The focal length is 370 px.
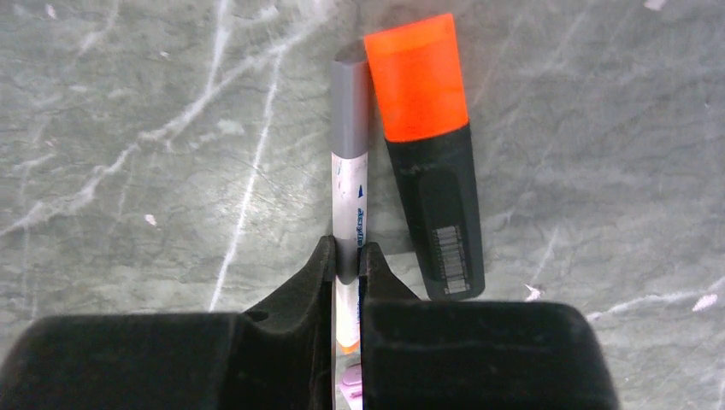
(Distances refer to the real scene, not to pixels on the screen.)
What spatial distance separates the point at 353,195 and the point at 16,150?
126 mm

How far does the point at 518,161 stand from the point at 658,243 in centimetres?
7.3

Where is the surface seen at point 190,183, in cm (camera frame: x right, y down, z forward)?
(-6.8, -0.8, 14.1)

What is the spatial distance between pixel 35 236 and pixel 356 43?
154 millimetres

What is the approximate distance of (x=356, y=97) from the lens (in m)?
0.117

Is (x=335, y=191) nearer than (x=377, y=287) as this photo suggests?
No

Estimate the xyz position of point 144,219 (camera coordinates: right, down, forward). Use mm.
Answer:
(-90, 7, 148)

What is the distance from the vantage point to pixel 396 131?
117 millimetres

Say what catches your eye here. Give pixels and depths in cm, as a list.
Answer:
- pen (349,201): 13.2 cm
- orange cap (416,77): 10.7 cm

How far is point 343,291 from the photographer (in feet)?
0.301

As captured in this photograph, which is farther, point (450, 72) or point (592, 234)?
point (592, 234)

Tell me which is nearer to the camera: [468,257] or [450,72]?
[450,72]

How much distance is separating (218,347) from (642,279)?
0.605 ft

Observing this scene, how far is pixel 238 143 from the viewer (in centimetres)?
13.4

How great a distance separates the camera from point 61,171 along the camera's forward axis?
0.457ft

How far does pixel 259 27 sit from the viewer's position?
116mm

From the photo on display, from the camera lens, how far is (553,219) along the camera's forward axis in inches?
5.75

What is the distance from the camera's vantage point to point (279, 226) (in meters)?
0.149
